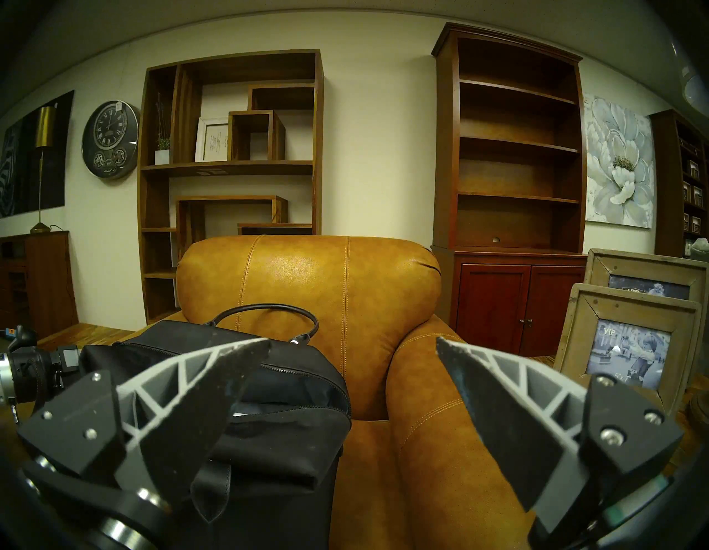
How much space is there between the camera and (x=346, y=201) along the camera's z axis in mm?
1784

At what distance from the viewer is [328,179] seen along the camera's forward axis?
1761 mm

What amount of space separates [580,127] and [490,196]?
0.79 m

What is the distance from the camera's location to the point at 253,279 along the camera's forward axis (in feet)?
2.46

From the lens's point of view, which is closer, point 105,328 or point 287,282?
point 287,282

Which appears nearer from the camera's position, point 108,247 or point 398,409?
point 398,409

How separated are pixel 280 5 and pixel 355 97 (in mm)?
855

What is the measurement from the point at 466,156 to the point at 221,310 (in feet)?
5.69

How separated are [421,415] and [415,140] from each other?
1702 mm

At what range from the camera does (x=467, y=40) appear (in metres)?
1.34

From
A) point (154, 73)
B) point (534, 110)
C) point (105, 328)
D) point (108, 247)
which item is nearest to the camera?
point (105, 328)

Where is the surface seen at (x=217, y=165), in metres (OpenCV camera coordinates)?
(-0.772, -0.596, 1.489)

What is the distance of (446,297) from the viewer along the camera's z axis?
1517 millimetres

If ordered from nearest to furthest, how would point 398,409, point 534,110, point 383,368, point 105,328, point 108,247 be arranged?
point 398,409, point 383,368, point 105,328, point 534,110, point 108,247

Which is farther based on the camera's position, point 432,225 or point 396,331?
point 432,225

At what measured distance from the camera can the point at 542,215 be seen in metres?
1.78

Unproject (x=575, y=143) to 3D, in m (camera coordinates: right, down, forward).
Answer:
(1.449, -0.807, 1.480)

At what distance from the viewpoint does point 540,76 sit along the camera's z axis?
5.115ft

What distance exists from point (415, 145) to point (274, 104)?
94.2 cm

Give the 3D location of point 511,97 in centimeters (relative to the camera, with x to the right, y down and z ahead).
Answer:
(100.6, -106.6, 149.3)

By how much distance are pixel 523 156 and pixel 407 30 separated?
1173 millimetres

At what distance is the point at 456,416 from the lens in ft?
1.37

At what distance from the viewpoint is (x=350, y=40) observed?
63.81 inches
